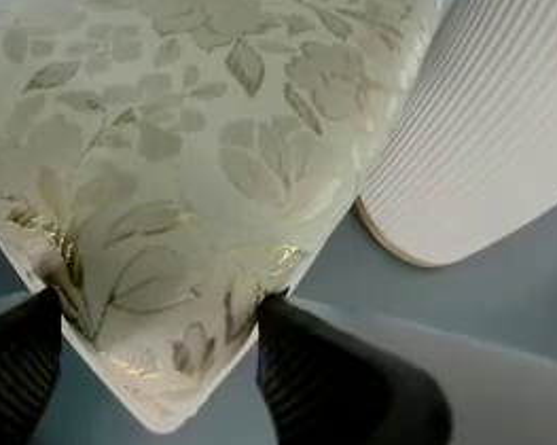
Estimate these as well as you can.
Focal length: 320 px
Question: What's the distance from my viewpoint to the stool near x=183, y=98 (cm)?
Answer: Roughly 9.6 cm.

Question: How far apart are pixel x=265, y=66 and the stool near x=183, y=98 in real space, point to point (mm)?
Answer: approx 33 mm

